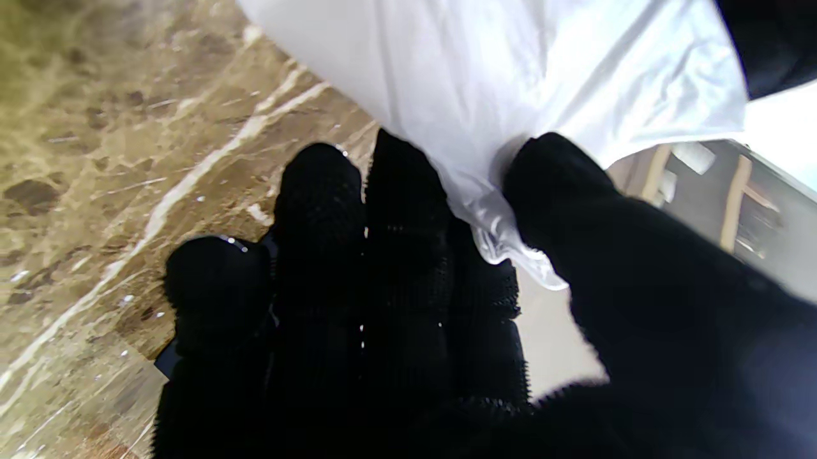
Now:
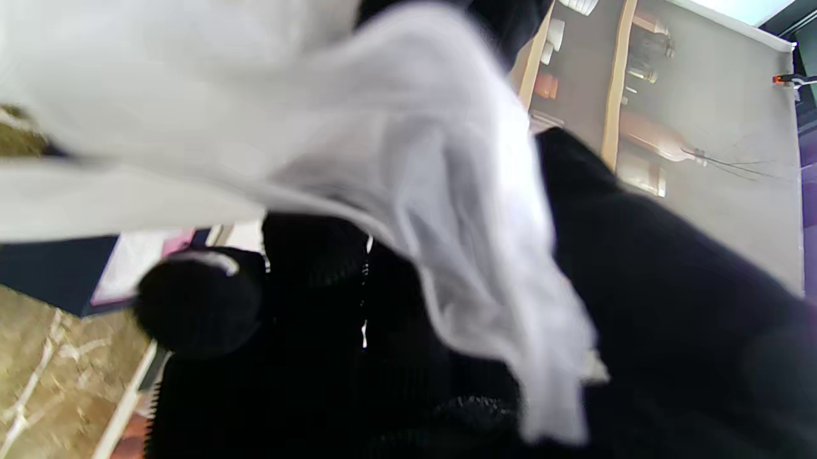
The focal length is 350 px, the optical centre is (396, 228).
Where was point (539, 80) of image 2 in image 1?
hidden
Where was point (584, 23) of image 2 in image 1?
[696, 180]
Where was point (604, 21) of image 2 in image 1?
[715, 184]
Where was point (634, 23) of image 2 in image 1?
[745, 192]
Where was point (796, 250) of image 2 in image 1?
out of view
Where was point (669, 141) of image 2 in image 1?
hidden
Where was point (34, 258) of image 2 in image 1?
hidden
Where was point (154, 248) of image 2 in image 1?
hidden
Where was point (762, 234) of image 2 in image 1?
out of view
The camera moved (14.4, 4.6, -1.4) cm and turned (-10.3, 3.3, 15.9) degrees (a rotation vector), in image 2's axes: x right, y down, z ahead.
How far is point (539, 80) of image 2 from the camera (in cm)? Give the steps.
Match in image 1: hidden, so can't triangulate
Depth by eye ≈ 77.1 cm
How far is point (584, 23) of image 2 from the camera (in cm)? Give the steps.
Match in image 1: (696, 180)
Lens distortion: small
With the camera's turn undone = (696, 180) rotated by (10.3, -3.3, -15.9) degrees = (647, 37)
Parallax in x = 647 - 584 = 63 px
Pixels from centre = 647 - 396 = 251 px
Depth = (focal length × move right - pixels from centre × move ahead) / parallax = (350 × 14.4 - 251 × (-1.4)) / 63 = (5040 - (-351.4)) / 63 = 5391.4 / 63 = 85.6 cm
